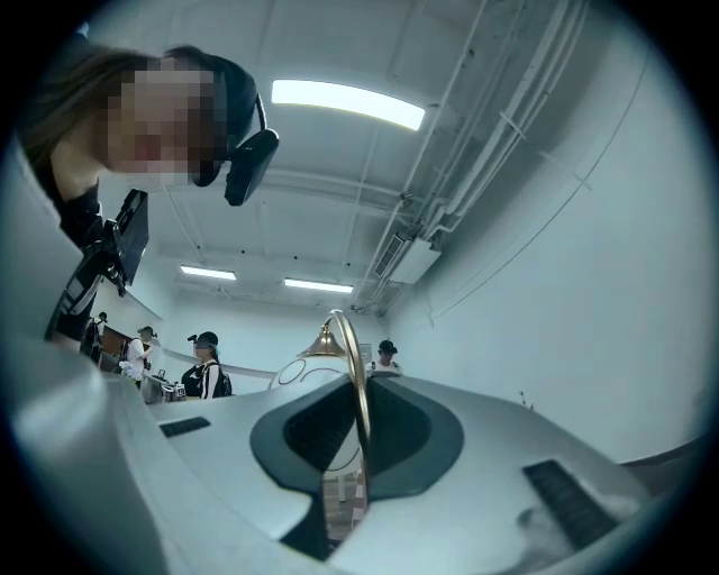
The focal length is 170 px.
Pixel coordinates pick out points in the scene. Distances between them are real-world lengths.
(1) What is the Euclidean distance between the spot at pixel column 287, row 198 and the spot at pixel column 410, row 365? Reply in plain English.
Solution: I'd say 3.47 m.
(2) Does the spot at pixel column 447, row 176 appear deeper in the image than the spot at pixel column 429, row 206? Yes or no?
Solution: no
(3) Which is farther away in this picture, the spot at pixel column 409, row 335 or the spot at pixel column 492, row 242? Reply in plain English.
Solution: The more distant is the spot at pixel column 409, row 335.
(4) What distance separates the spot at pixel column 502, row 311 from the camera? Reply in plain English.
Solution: Somewhere near 1.45 m.
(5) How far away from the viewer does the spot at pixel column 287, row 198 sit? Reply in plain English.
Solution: Roughly 2.00 m.
